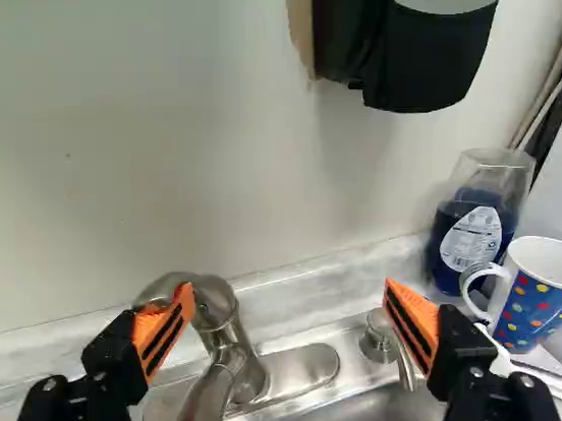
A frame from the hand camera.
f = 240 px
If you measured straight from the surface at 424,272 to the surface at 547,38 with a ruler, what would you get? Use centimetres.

About 33.0 cm.

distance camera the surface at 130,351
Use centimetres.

About 10.9 cm.

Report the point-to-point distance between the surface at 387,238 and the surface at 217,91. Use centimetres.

About 31.1 cm.

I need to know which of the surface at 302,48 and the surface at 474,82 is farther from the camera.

The surface at 474,82.

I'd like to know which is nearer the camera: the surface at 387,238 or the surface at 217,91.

The surface at 217,91.

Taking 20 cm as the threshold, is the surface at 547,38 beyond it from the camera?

Yep.

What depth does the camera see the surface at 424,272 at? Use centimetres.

About 38.9 cm.

